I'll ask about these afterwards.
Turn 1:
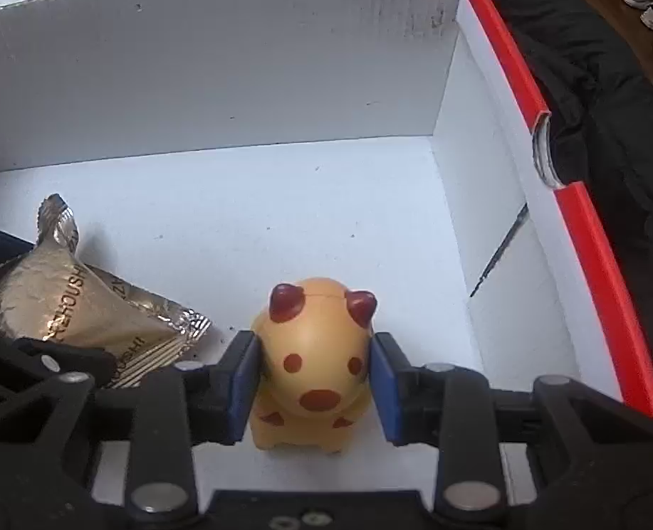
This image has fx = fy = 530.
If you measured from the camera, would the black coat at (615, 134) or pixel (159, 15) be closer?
pixel (159, 15)
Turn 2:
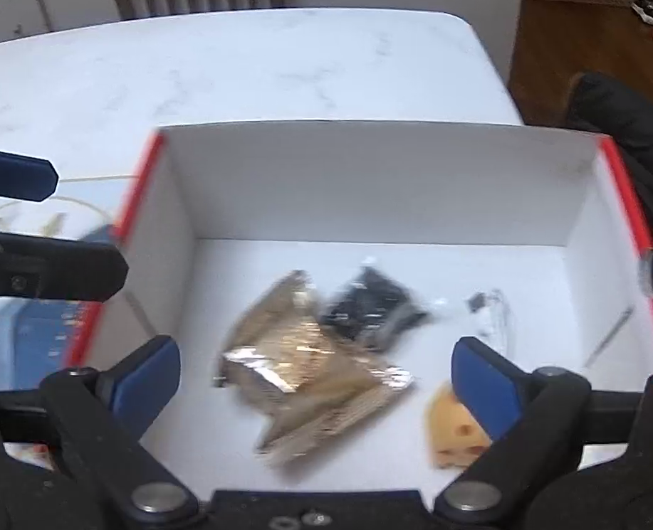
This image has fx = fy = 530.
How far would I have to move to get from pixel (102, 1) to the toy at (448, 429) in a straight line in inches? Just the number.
55.0
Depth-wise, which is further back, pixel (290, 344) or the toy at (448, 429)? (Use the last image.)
pixel (290, 344)
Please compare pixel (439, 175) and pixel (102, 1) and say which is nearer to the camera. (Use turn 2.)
pixel (439, 175)
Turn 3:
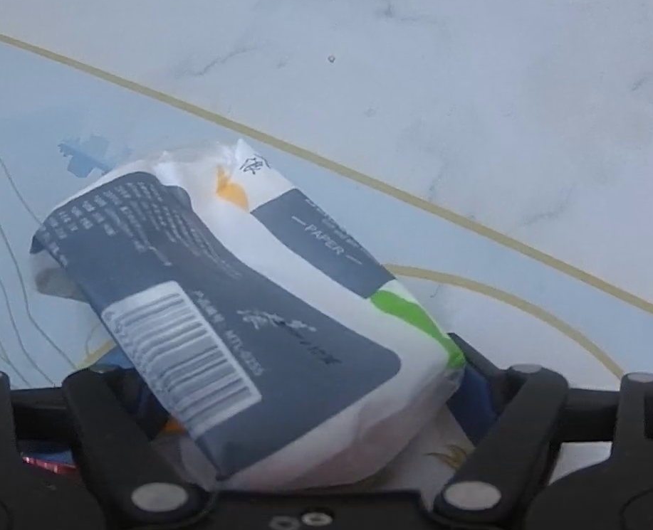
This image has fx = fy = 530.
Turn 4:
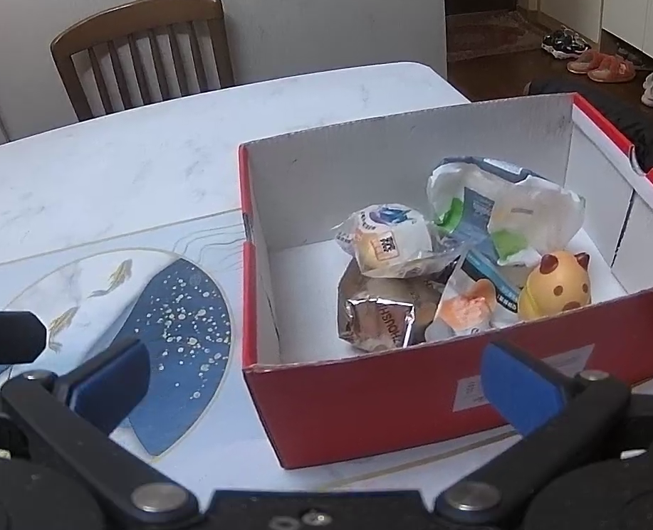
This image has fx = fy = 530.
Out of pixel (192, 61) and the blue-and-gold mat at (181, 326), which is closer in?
blue-and-gold mat at (181, 326)
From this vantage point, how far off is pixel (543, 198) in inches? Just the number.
12.4
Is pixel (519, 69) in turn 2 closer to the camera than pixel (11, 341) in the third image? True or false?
False
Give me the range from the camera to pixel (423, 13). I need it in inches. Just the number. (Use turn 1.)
8.4
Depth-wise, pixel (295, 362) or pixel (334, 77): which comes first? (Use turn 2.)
pixel (295, 362)
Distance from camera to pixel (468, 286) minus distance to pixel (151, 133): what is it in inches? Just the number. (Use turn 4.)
-11.7
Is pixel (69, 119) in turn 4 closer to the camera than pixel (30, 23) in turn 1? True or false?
False
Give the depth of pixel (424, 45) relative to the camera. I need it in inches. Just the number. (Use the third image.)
8.7
